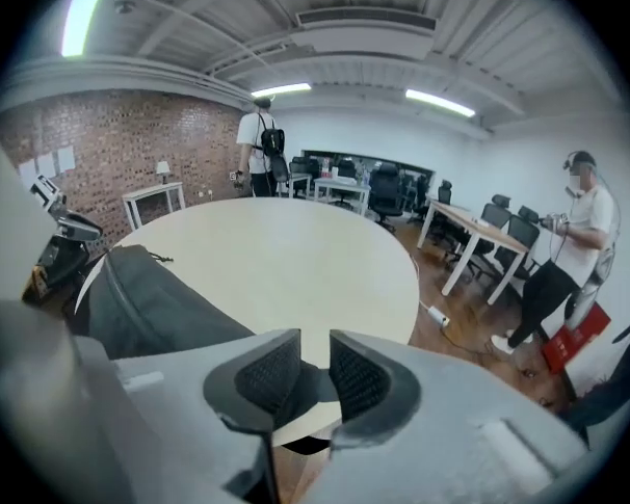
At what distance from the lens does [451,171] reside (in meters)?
3.025

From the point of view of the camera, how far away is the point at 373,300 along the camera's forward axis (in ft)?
0.873

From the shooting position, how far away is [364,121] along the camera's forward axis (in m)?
3.124

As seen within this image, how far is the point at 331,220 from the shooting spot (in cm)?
61.7

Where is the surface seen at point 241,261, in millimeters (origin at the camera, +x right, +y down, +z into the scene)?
(-169, 22, 342)

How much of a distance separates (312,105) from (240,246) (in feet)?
14.158

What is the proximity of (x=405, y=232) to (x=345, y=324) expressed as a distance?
3237mm

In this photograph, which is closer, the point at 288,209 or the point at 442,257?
the point at 288,209

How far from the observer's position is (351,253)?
0.409 m

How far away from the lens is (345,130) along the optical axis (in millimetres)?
3381

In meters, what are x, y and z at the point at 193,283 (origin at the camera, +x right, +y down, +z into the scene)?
(-0.241, 0.062, 0.266)

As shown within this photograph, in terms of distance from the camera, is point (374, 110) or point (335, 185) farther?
point (374, 110)

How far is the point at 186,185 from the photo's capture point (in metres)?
2.429

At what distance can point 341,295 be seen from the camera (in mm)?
275

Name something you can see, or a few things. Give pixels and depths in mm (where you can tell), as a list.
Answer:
- black bag (149, 297)
- zipper (128, 301)
- round table (294, 256): 376 mm
- little tag (160, 258)

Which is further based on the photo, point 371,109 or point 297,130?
point 297,130

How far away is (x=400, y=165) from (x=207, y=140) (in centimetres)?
457.0

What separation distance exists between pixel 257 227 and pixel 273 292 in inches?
12.35
